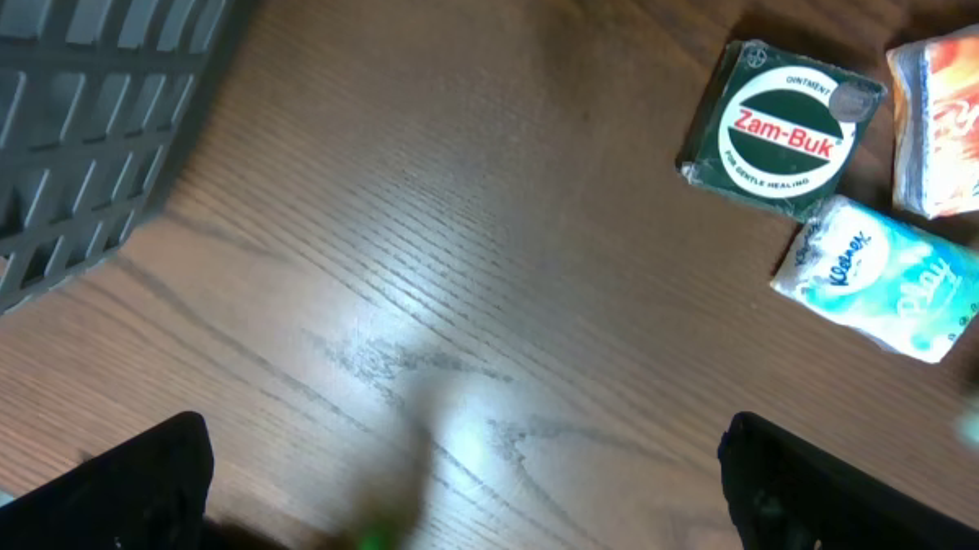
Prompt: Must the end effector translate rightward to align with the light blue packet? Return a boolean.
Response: True

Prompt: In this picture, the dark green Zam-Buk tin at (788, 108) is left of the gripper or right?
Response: Right.

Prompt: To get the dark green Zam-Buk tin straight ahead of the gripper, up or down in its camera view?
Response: Up.

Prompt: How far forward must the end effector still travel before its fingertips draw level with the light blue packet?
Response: ~13.5 centimeters.

